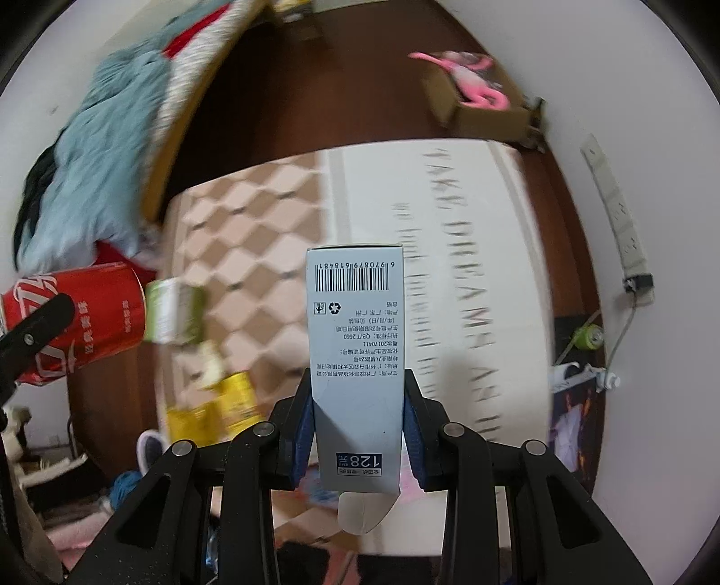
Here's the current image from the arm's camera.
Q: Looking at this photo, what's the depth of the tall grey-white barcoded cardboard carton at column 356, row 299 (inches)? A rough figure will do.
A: about 4 in
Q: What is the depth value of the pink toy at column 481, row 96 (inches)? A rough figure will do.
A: about 24 in
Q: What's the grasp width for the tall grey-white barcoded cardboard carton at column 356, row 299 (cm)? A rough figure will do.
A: about 3 cm
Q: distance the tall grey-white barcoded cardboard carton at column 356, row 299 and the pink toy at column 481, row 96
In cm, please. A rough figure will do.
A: about 91 cm
